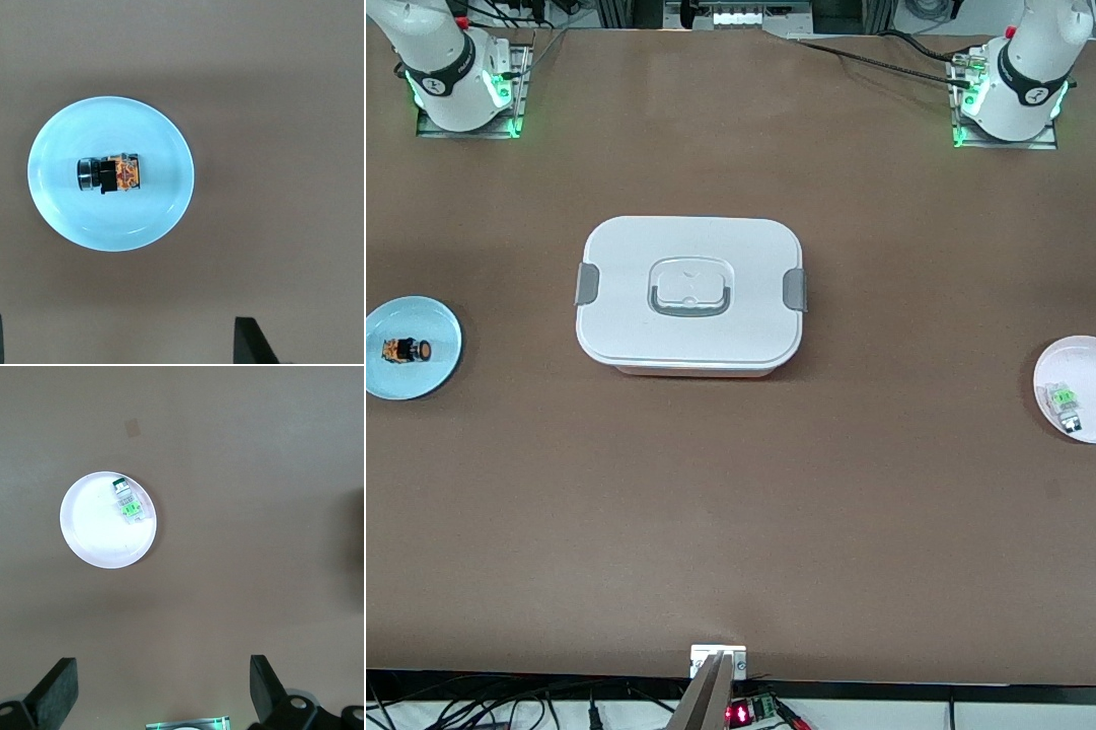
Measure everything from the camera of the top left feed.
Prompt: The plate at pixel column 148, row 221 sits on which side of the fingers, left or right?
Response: right

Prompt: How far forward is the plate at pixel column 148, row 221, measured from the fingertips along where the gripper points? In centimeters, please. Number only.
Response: 31.0

